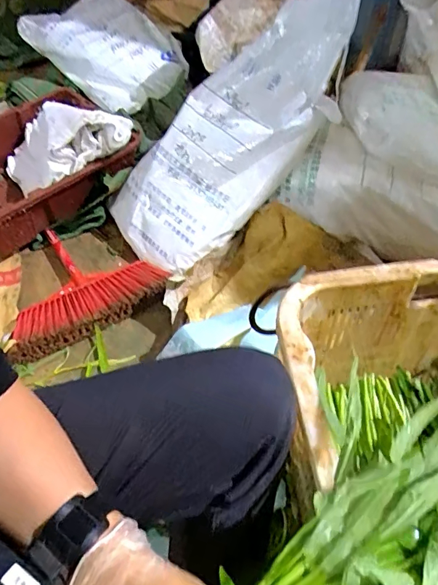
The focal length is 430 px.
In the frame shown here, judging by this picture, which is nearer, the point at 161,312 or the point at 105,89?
the point at 161,312

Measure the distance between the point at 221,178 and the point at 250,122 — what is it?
0.13 metres

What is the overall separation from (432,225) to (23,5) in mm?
2165

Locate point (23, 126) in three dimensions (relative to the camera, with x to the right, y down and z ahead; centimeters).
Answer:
(-53.7, -45.4, 114.6)

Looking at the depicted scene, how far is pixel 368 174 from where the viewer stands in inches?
38.48

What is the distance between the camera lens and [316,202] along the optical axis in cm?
94.2

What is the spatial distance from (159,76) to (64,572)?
1426 millimetres

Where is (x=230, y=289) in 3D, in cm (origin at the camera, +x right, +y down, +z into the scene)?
(2.4, -0.8, 95.2)

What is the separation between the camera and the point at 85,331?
34.57 inches

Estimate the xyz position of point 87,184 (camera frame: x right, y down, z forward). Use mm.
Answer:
(-316, -261, 1013)

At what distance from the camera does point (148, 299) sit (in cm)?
92.7

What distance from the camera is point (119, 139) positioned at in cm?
96.6

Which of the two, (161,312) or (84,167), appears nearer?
(161,312)

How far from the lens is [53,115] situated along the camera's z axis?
41.89 inches

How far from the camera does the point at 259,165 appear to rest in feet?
2.99

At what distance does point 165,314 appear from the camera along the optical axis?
892mm

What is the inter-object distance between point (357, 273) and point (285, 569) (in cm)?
33.3

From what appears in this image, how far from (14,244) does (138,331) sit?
1.387 feet

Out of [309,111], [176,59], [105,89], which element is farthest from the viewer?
[105,89]

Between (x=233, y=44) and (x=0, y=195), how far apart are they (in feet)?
2.53

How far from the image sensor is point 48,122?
1049 millimetres

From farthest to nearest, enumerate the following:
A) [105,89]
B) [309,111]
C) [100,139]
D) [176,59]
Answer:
1. [105,89]
2. [176,59]
3. [100,139]
4. [309,111]

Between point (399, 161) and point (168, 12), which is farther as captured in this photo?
point (168, 12)
